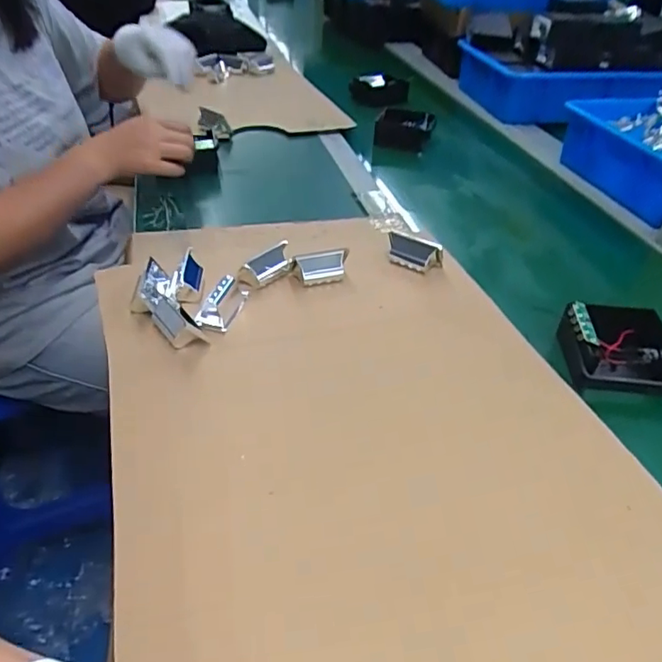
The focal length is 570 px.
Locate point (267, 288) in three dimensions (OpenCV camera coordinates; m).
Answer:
(-0.067, -0.045, 0.601)

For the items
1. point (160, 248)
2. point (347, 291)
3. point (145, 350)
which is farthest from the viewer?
point (160, 248)

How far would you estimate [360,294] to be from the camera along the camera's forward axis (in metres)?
0.61

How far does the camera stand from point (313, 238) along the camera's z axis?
677mm

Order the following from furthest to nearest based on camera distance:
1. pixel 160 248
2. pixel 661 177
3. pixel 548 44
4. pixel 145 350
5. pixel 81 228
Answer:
pixel 548 44, pixel 81 228, pixel 661 177, pixel 160 248, pixel 145 350

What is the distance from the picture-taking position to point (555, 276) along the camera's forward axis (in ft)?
2.10

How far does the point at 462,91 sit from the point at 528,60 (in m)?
0.17

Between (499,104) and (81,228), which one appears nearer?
(81,228)

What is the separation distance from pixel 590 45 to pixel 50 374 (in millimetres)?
1055

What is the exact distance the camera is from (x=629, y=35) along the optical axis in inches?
39.37

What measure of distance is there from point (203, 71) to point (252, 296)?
88.1cm

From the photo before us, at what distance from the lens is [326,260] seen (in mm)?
609

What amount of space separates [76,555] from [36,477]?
0.28 metres

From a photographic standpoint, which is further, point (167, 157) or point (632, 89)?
point (632, 89)

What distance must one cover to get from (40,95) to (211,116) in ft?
0.90

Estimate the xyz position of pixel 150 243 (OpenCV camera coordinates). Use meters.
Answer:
(-0.220, -0.107, 0.688)

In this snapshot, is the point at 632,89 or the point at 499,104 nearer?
the point at 632,89

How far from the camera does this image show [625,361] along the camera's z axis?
546 mm

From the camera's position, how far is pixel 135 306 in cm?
54.9

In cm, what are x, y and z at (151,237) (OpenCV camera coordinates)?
(-21.9, -11.4, 69.0)

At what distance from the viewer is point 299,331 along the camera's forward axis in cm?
55.3

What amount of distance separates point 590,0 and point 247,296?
37.15 inches

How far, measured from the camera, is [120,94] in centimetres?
113.7
